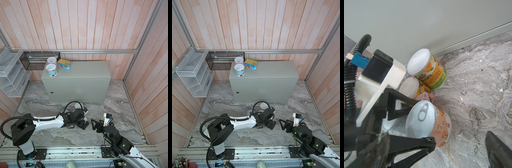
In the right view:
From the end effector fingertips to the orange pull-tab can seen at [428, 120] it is 9.8 cm.
